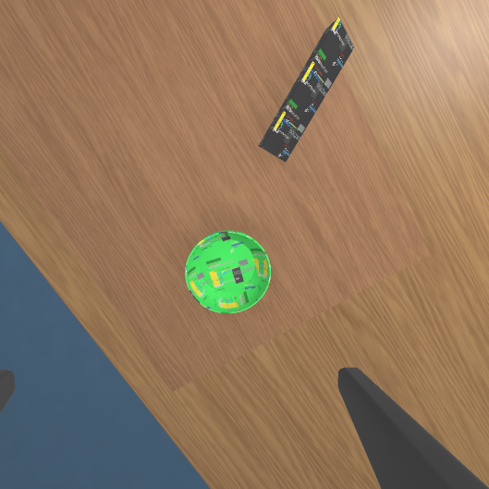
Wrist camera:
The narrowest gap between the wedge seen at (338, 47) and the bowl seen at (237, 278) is 9 cm.
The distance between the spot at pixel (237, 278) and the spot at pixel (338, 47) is 26 cm.
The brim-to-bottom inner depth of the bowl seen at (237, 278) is 3 cm.
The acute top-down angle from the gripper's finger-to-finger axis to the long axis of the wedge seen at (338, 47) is 60°.
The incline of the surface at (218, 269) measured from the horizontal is 0°.
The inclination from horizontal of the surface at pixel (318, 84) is 51°.
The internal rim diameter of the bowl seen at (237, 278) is 9 cm.
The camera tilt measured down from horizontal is 75°.
